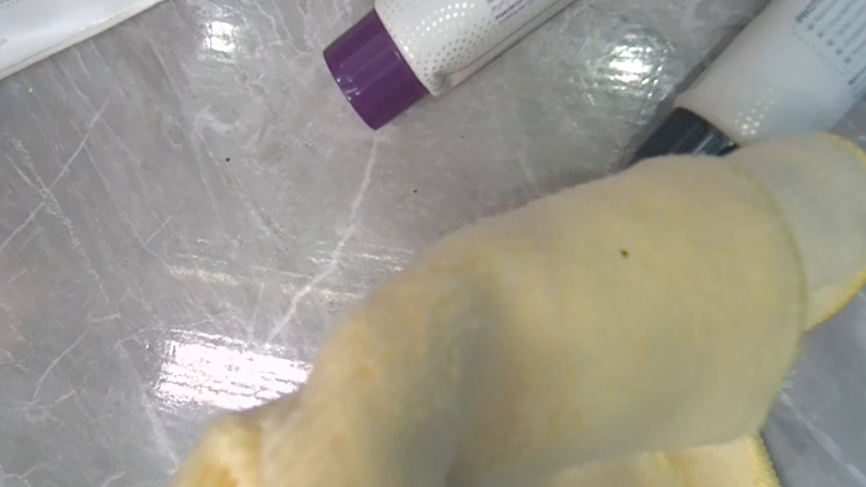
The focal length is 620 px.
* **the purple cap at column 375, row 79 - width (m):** 0.019
